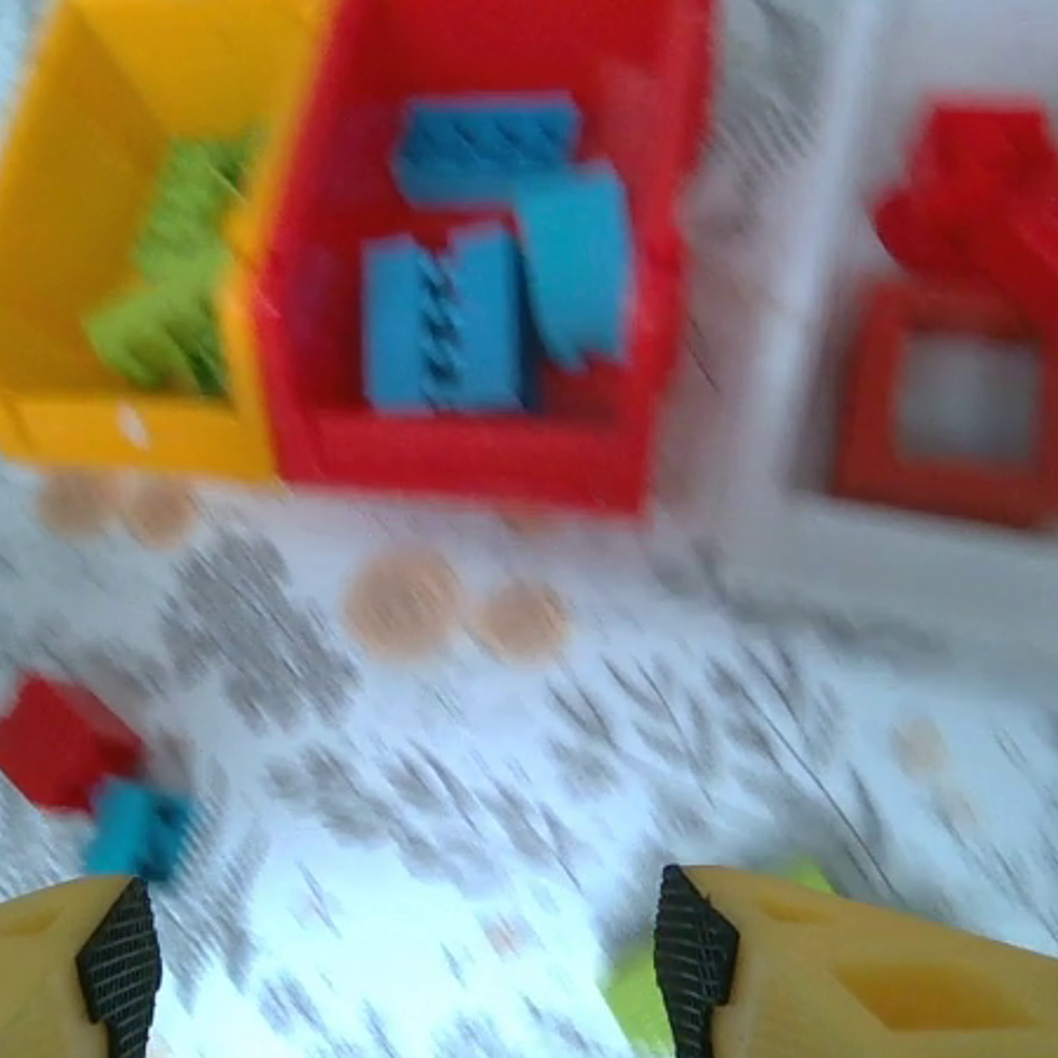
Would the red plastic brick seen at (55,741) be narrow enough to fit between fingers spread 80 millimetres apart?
yes

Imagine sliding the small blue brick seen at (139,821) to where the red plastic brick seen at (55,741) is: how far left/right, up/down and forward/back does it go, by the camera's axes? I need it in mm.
left: 32 millimetres, up: 22 millimetres, forward: 15 millimetres

